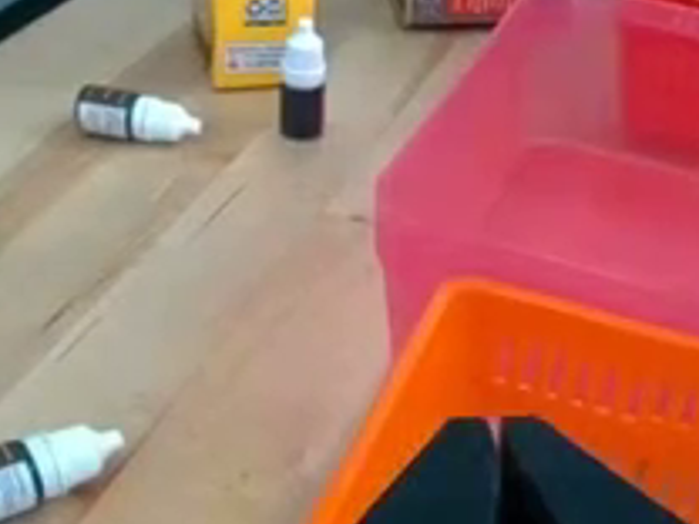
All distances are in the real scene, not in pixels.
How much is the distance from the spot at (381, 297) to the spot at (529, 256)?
The 3D distance between the spot at (381, 297) and the spot at (529, 256) comes to 9.7 centimeters.

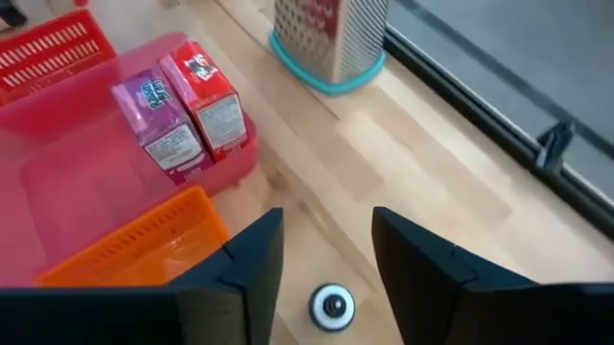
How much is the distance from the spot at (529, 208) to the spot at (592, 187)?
The 3D distance between the spot at (529, 208) and the spot at (592, 187) comes to 6.8 centimeters.

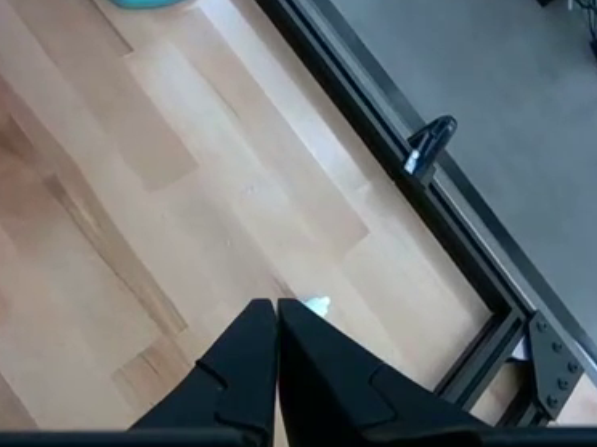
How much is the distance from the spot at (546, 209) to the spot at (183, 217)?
The 3D distance between the spot at (546, 209) and the spot at (183, 217) comes to 192.5 centimeters.

